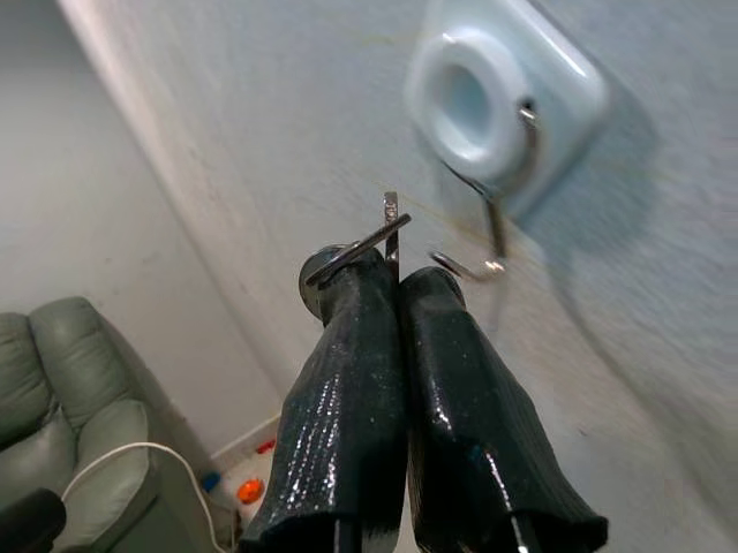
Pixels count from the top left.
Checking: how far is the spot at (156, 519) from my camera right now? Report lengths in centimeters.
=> 84.3 centimeters
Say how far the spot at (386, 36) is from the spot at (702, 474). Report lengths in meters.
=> 0.136 meters
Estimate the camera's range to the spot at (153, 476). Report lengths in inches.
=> 33.8 inches
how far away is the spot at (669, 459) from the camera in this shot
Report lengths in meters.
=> 0.116 meters
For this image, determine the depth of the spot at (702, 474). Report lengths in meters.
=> 0.109 meters
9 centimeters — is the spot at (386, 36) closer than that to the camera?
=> no
